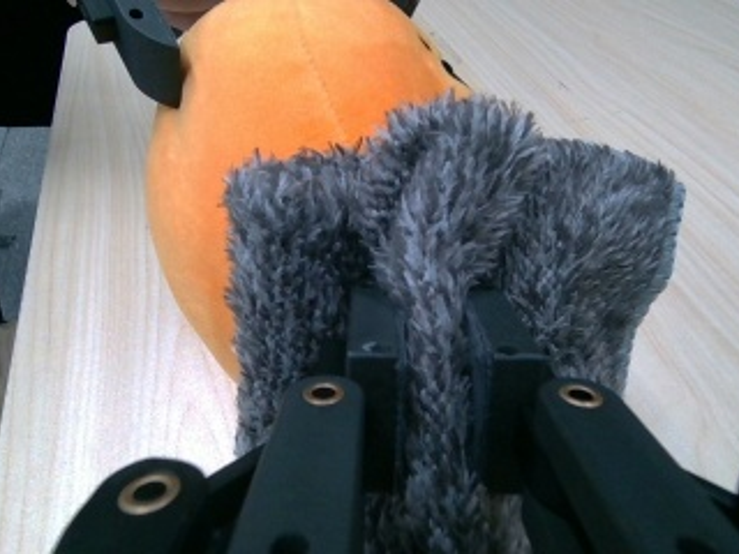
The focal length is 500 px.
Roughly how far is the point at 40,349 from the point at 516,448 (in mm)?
209

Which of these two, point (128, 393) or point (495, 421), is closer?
point (495, 421)

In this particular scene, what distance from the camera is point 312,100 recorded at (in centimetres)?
11.3

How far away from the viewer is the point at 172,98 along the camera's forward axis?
0.129m

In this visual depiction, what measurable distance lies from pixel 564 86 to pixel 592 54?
0.064 m

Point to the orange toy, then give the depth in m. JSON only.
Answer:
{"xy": [287, 93], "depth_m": 0.113}

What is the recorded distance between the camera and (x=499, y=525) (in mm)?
81

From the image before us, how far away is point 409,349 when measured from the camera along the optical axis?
8.1 centimetres

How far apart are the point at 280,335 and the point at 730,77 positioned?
0.434m

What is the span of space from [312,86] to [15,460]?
0.170 m

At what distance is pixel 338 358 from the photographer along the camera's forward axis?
87 millimetres

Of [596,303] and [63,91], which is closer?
[596,303]

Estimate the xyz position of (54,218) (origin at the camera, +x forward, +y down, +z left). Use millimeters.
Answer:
(264, -31, 166)

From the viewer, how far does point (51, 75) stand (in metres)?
1.137

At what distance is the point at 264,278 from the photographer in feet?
0.283

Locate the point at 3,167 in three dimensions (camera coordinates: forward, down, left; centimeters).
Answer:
(142.0, -31.2, 103.9)

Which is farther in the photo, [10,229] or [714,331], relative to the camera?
[10,229]

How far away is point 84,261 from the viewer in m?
0.243
